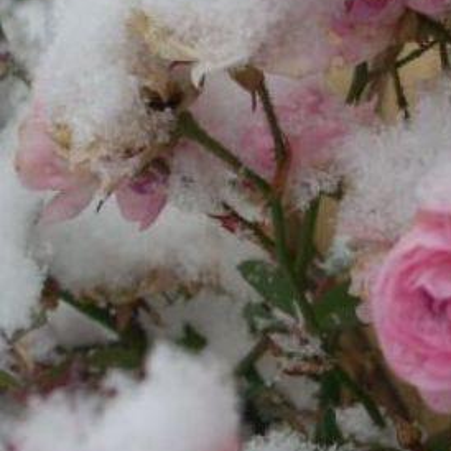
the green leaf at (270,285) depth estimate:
439 millimeters
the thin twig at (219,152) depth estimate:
386 millimeters
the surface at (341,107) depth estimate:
400 millimeters
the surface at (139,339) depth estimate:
497 millimeters
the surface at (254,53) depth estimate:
362 millimeters
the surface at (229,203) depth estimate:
412 millimeters
